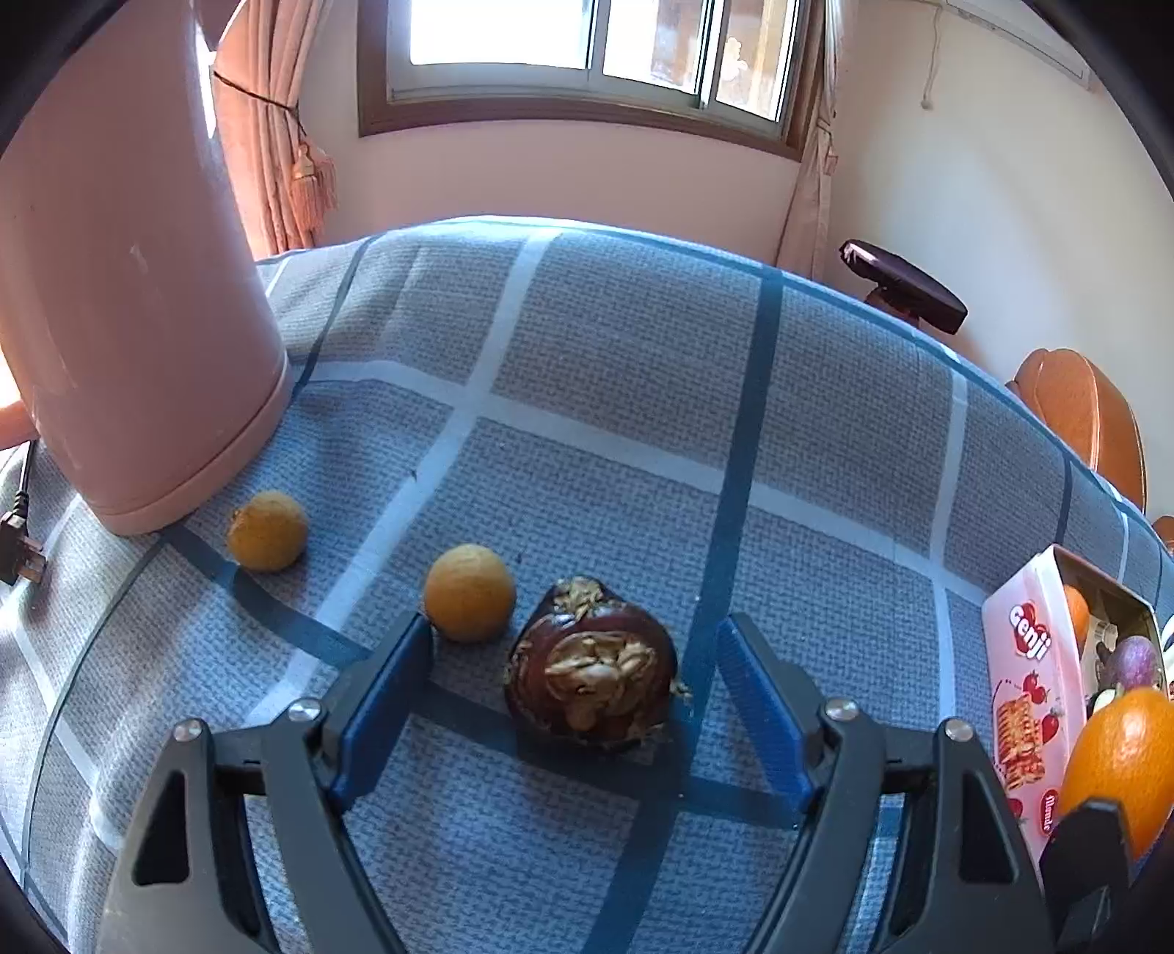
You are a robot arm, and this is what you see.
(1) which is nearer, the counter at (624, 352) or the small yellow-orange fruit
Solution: The small yellow-orange fruit
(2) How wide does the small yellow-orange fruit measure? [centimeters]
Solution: 2.5 cm
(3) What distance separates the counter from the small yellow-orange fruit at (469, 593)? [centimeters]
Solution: 10.8 cm
